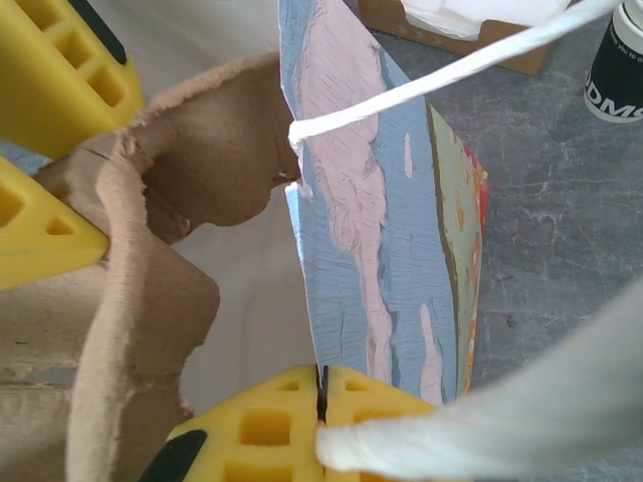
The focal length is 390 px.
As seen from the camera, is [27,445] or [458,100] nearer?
[27,445]

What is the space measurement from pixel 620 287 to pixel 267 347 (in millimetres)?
314

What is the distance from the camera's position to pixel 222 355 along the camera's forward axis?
392 mm

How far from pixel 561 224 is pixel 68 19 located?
0.374 metres

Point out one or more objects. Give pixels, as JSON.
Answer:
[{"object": "blue-and-pink printed wall", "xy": [372, 200]}]

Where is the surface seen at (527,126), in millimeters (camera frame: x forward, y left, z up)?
(382, -198, 109)

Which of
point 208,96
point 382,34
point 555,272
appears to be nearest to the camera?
point 208,96

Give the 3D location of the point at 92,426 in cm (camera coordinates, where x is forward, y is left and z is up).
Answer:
(6.7, 4.0, -3.2)

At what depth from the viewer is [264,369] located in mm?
377

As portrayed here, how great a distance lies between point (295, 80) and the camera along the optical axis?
105mm

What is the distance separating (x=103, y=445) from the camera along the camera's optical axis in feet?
0.223

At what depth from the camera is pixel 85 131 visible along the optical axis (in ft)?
0.380

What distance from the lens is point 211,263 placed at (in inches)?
16.70

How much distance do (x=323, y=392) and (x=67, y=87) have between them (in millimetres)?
104

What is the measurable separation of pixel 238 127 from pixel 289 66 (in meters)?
0.022

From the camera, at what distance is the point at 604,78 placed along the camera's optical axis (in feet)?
1.072

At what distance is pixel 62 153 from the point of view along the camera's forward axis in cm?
12.4

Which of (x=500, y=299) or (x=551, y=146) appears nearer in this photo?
(x=500, y=299)
